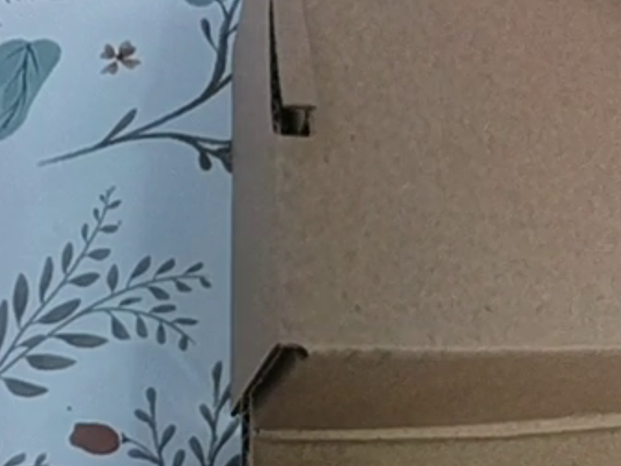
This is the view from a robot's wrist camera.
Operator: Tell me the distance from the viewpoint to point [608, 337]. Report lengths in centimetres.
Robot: Approx. 8.5 centimetres
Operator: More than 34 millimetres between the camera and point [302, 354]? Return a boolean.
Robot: True
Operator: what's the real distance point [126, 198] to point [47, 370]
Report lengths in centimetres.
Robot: Approx. 4.1 centimetres
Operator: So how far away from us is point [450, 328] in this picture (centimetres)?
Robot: Approx. 8.0 centimetres
